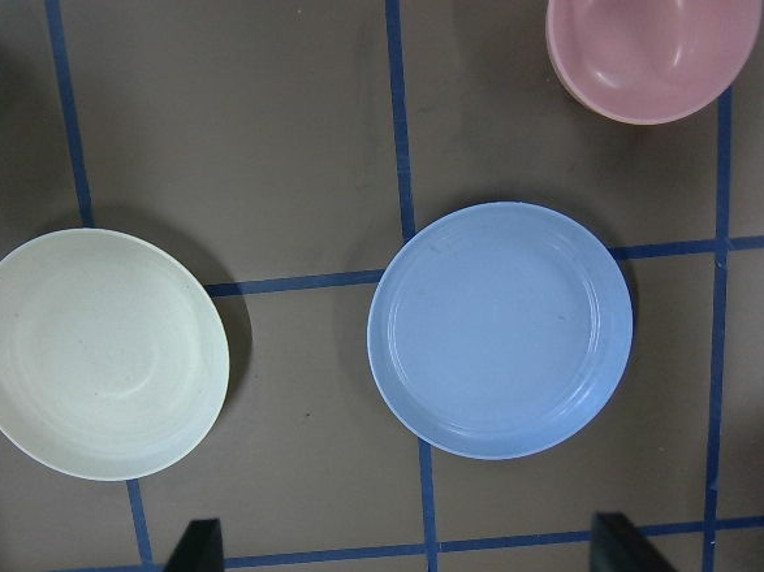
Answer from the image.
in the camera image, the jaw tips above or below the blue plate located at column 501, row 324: below
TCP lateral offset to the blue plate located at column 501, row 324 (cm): 10 to the right
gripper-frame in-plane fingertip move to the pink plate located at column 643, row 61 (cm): 19 to the right, 21 up
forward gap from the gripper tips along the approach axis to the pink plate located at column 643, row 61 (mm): 292
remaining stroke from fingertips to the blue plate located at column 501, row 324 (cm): 32
